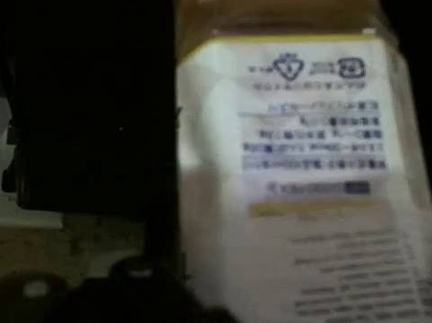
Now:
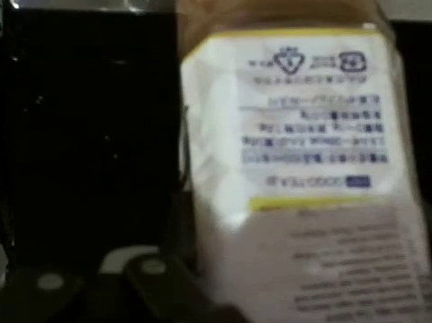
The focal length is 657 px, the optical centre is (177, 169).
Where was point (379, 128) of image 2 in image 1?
moved
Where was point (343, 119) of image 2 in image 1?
moved
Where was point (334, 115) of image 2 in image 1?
moved
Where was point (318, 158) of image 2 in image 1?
moved
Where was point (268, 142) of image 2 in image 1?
moved
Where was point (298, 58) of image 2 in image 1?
moved
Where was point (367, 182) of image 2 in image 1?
moved
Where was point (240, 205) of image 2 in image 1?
moved
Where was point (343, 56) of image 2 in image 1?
moved
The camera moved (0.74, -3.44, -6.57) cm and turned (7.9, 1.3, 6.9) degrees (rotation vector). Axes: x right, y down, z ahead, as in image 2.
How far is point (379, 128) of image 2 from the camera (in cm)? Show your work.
In image 1: it moved, so can't triangulate
Estimated depth ≈ 14.6 cm
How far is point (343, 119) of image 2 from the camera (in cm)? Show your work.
In image 1: it moved, so can't triangulate
Estimated depth ≈ 14.7 cm
